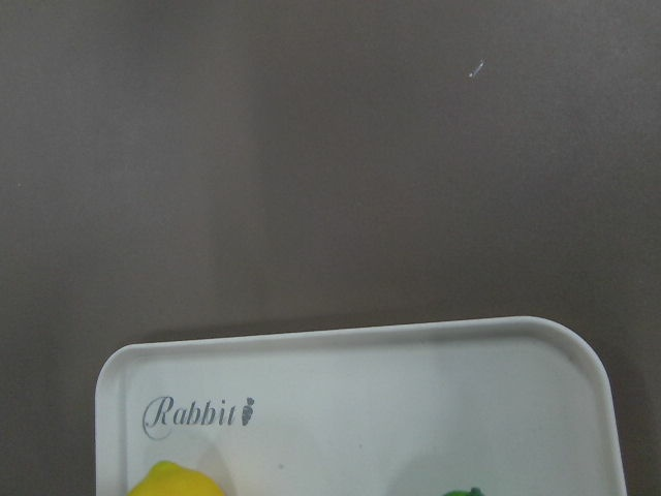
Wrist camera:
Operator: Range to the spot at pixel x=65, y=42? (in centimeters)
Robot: 39.6
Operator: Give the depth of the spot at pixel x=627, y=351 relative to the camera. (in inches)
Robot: 8.8
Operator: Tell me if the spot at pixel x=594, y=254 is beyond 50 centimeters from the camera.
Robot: nope
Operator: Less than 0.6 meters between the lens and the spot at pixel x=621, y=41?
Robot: yep
